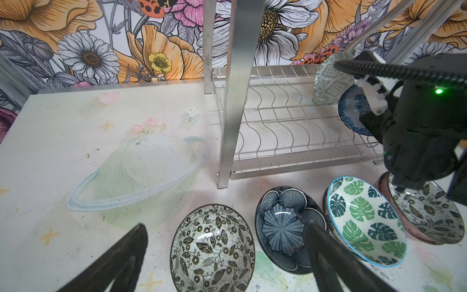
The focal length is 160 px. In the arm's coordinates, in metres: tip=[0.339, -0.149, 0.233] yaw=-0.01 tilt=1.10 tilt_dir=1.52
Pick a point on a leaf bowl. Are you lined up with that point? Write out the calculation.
Leaf bowl: pixel (364, 219)
Where the gripper would land, going straight down: (216, 257)
Gap right in the picture ≈ 0.263 m
Gap up in the picture ≈ 0.050 m
Picture right, in the arm's axes = (cos(yaw), sin(yaw)) = (cos(-0.01), sin(-0.01)) = (1.000, -0.010)
Picture up, in the arm's axes = (-sin(yaw), cos(yaw)) = (0.010, 1.000)
Move = gap right * picture right + gap up * picture up = 0.263 * (1.000, -0.010) + 0.050 * (0.010, 1.000) = (0.264, 0.047) m
New position = tip + move = (0.339, -0.149) + (0.264, 0.047) = (0.603, -0.102) m
Length of the move = sqrt(0.264^2 + 0.047^2) = 0.268 m
Lined up (within 0.02 m)? 0.268 >= 0.02, so no
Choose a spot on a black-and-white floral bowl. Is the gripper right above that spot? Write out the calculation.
Black-and-white floral bowl: pixel (212, 248)
Where the gripper would land, going straight down: (216, 257)
Gap right in the picture ≈ -0.007 m
Gap up in the picture ≈ 0.011 m
Picture right, in the arm's axes = (cos(yaw), sin(yaw)) = (cos(-0.01), sin(-0.01)) = (1.000, -0.010)
Picture up, in the arm's axes = (-sin(yaw), cos(yaw)) = (0.010, 1.000)
Move = gap right * picture right + gap up * picture up = -0.007 * (1.000, -0.010) + 0.011 * (0.010, 1.000) = (-0.007, 0.011) m
New position = tip + move = (0.339, -0.149) + (-0.007, 0.011) = (0.332, -0.138) m
Length of the move = sqrt((-0.007)^2 + 0.011^2) = 0.013 m
Lined up (within 0.02 m)? 0.013 < 0.02, so yes
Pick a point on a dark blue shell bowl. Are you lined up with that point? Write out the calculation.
Dark blue shell bowl: pixel (285, 228)
Where the gripper would land, going straight down: (216, 257)
Gap right in the picture ≈ 0.121 m
Gap up in the picture ≈ 0.039 m
Picture right, in the arm's axes = (cos(yaw), sin(yaw)) = (cos(-0.01), sin(-0.01)) = (1.000, -0.010)
Picture up, in the arm's axes = (-sin(yaw), cos(yaw)) = (0.010, 1.000)
Move = gap right * picture right + gap up * picture up = 0.121 * (1.000, -0.010) + 0.039 * (0.010, 1.000) = (0.121, 0.038) m
New position = tip + move = (0.339, -0.149) + (0.121, 0.038) = (0.460, -0.111) m
Length of the move = sqrt(0.121^2 + 0.038^2) = 0.127 m
Lined up (within 0.02 m)? 0.127 >= 0.02, so no
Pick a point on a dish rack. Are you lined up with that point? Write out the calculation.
Dish rack: pixel (291, 132)
Where the gripper would land, going straight down: (216, 257)
Gap right in the picture ≈ 0.185 m
Gap up in the picture ≈ 0.250 m
Picture right, in the arm's axes = (cos(yaw), sin(yaw)) = (cos(-0.01), sin(-0.01)) = (1.000, -0.010)
Picture up, in the arm's axes = (-sin(yaw), cos(yaw)) = (0.010, 1.000)
Move = gap right * picture right + gap up * picture up = 0.185 * (1.000, -0.010) + 0.250 * (0.010, 1.000) = (0.188, 0.248) m
New position = tip + move = (0.339, -0.149) + (0.188, 0.248) = (0.527, 0.099) m
Length of the move = sqrt(0.188^2 + 0.248^2) = 0.311 m
Lined up (within 0.02 m)? 0.311 >= 0.02, so no
